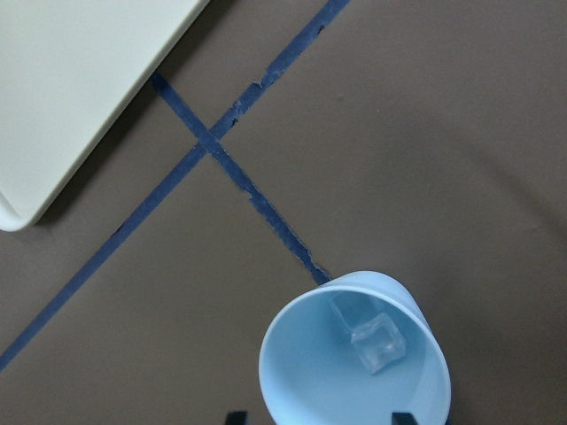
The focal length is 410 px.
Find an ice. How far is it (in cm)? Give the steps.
Position in the image: (376, 340)
Edges: (350, 336), (389, 315)
Span in pixels = √((389 - 350)² + (336 - 315)²) = 44 px
True span ≈ 2.5 cm
Distance from the camera = focal length × true span / span in pixels = 410 × 2.5 / 44 = 23.3 cm
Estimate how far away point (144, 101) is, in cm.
27.8
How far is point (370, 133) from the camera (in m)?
0.234
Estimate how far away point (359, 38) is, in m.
0.232
